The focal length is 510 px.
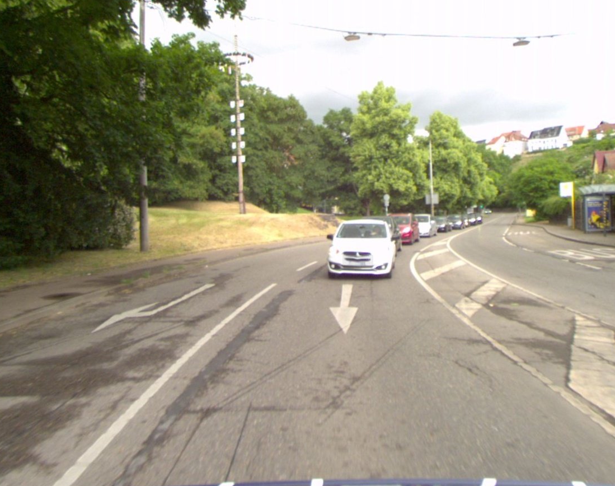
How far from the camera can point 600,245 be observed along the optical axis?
22.0 metres

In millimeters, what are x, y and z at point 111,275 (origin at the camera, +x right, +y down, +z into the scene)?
(-5510, 900, 14511)

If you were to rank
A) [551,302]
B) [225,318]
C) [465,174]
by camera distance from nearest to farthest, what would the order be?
[225,318], [551,302], [465,174]

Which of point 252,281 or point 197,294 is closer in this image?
point 197,294

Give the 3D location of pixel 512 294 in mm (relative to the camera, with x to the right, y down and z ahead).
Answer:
(4264, 1048, 10482)

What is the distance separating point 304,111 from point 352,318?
64.5m

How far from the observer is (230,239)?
2661 centimetres

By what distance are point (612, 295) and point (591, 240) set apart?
15908 mm

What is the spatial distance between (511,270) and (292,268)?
6.66 metres

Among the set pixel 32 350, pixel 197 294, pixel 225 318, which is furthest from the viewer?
pixel 197 294

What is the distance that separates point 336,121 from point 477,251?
52228 millimetres

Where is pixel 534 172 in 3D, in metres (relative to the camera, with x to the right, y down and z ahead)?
(24.52, -7.60, 54.21)

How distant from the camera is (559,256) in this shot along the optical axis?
19.0 meters

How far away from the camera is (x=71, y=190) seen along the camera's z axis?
13304mm

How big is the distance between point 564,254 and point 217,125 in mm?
42957

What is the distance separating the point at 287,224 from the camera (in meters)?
35.3

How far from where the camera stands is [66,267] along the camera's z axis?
618 inches

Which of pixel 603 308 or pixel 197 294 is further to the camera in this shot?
pixel 197 294

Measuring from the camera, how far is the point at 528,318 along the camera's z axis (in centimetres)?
815

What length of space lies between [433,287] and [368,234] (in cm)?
403

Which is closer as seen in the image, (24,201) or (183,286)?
(183,286)

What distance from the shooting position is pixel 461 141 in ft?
220

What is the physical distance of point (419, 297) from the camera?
408 inches
